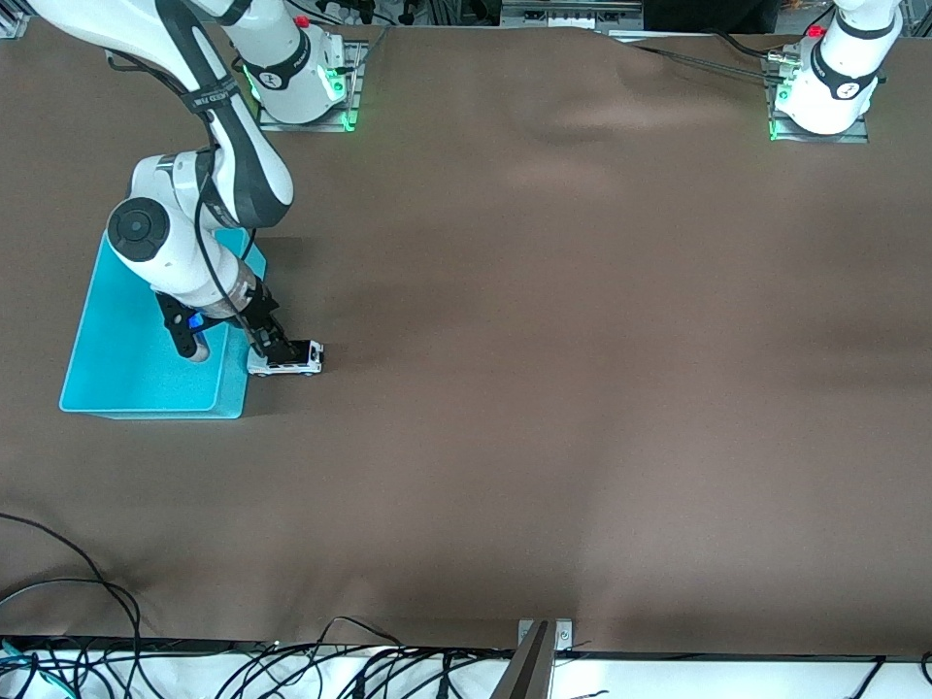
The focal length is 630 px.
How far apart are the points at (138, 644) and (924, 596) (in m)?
1.187
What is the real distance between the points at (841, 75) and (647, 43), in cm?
38.8
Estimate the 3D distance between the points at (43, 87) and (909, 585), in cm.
185.0
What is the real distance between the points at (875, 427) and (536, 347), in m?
0.587
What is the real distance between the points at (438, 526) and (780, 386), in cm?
61.6
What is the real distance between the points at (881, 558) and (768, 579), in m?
0.184
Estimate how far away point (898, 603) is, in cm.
97.4
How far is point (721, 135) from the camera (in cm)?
124.4
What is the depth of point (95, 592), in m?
0.980
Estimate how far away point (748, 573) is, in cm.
98.8
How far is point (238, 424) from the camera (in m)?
1.059
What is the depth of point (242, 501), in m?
1.021
